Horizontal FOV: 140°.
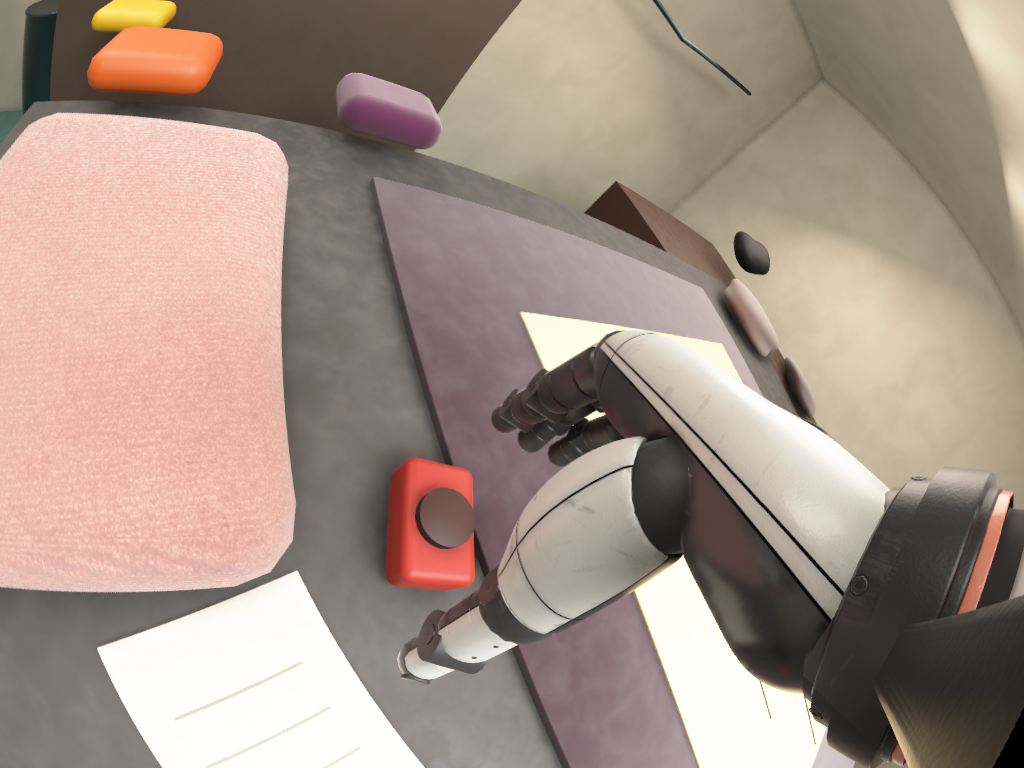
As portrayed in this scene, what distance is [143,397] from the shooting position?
0.700ft

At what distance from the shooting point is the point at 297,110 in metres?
1.060

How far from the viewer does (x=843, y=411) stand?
253.6 cm

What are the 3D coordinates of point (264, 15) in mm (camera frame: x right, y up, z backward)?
(-703, 1047, -714)

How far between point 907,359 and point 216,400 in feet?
11.984

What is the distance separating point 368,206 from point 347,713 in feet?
2.361

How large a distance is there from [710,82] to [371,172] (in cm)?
290.5

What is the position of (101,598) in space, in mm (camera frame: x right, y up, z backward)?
(-350, -183, -200)

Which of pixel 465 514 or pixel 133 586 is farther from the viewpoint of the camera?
pixel 465 514

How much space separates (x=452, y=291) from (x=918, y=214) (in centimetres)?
359.6

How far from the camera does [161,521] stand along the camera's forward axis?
7.59 inches

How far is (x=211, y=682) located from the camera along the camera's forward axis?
0.227 m

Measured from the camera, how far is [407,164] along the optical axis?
31.28 inches

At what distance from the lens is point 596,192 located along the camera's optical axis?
3.111 m

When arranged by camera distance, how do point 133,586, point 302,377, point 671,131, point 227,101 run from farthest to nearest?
point 671,131 → point 227,101 → point 302,377 → point 133,586

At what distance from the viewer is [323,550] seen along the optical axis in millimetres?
361

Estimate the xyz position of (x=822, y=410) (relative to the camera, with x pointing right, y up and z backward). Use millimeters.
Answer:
(2435, -208, -2670)

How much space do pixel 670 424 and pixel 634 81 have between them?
9.687 ft

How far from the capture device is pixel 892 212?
208.9 cm

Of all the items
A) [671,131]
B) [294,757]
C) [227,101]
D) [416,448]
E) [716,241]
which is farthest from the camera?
[716,241]

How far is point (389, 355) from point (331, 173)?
1.281 ft

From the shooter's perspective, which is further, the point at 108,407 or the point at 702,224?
the point at 702,224

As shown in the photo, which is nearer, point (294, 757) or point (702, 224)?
point (294, 757)
